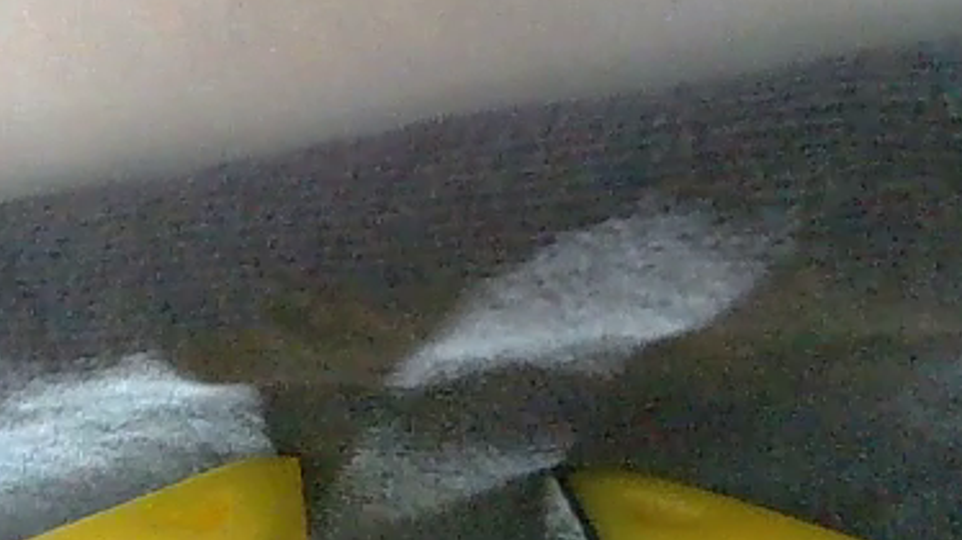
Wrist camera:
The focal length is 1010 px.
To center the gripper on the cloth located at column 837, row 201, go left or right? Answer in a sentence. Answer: Relative to the end effector, the cloth located at column 837, row 201 falls on the right.
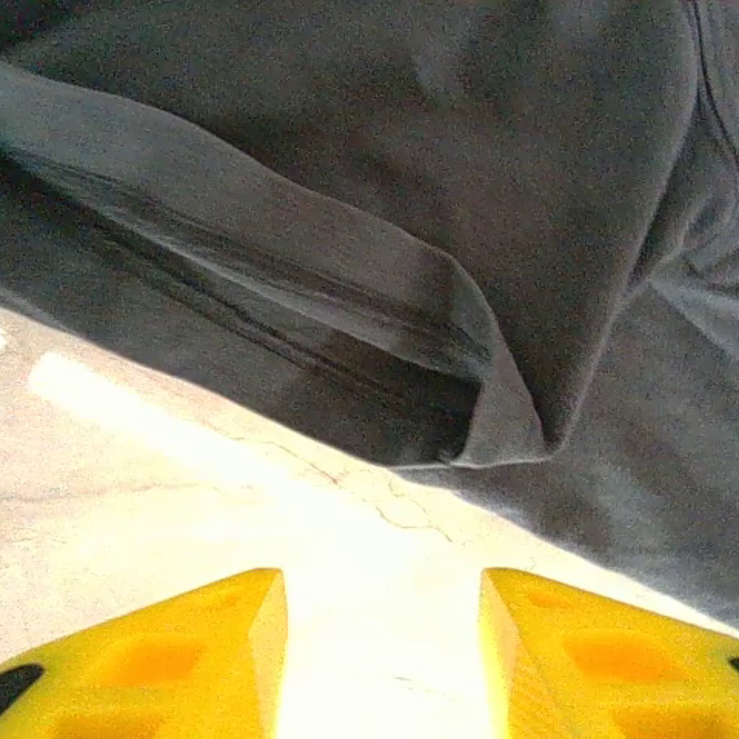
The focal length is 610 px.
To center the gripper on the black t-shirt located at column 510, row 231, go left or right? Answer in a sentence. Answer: Relative to the end effector, the black t-shirt located at column 510, row 231 falls on the right.
